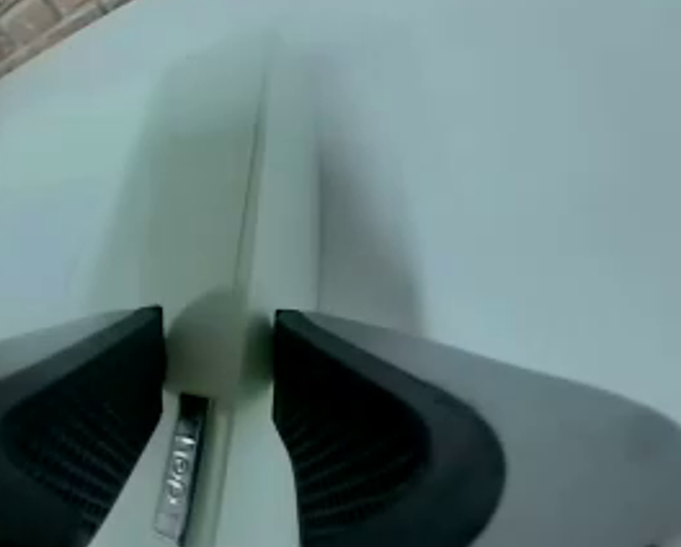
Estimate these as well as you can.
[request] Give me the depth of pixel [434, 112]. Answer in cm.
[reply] ~18.0 centimeters
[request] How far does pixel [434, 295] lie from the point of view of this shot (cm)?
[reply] ~16.0 centimeters
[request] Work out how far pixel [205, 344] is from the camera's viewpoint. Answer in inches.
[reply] ~4.8 inches
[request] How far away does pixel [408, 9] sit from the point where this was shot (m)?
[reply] ~0.200 meters
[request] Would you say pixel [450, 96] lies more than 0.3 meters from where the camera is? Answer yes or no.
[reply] no
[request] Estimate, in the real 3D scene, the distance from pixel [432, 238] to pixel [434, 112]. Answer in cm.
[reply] ~6.3 centimeters
